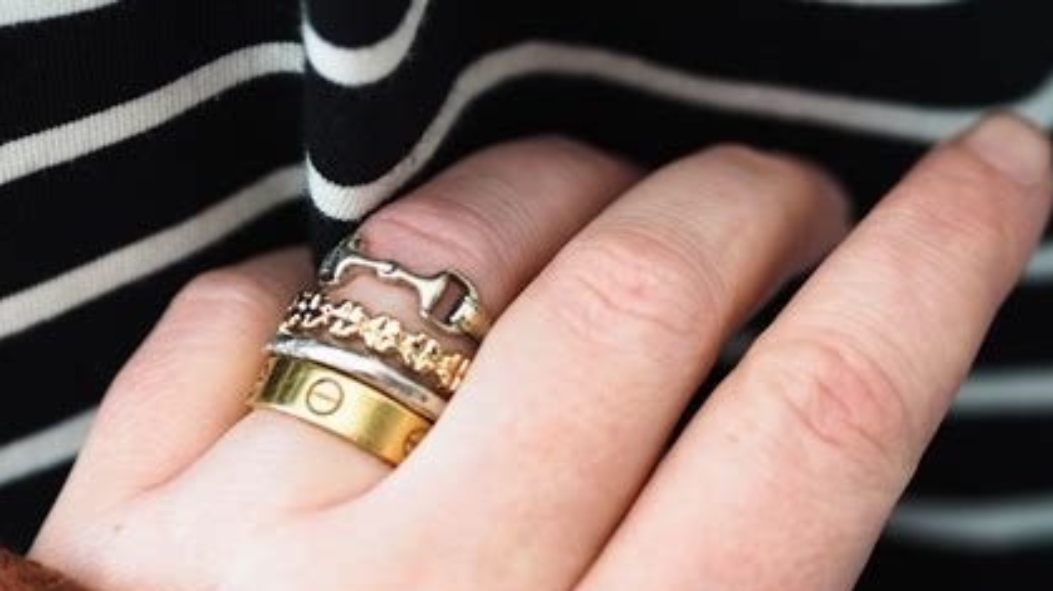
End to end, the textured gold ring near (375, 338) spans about 19mm.
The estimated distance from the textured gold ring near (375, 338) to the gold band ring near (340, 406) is 8mm.
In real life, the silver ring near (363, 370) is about 19mm long.
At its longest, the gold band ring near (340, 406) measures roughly 18mm.
